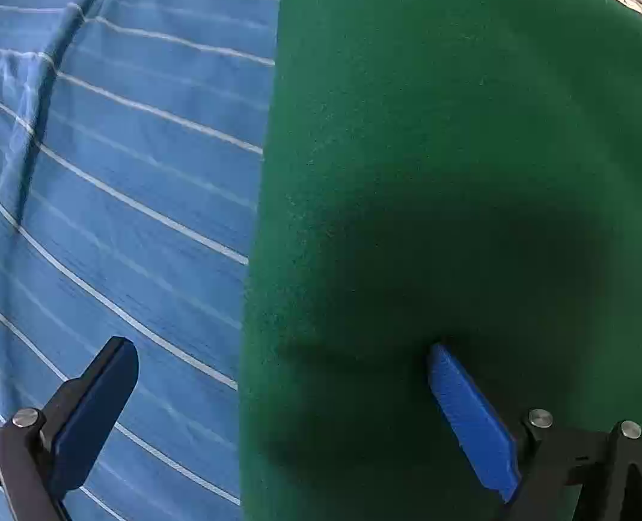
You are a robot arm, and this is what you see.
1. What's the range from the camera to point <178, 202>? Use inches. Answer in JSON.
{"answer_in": 9.4}
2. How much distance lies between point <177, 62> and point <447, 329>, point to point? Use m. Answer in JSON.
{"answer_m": 0.283}
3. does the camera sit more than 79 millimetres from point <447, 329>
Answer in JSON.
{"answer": true}
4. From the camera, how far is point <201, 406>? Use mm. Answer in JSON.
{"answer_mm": 214}
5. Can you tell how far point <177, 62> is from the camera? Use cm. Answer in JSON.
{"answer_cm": 25.9}
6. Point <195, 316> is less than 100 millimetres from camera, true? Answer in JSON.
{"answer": false}
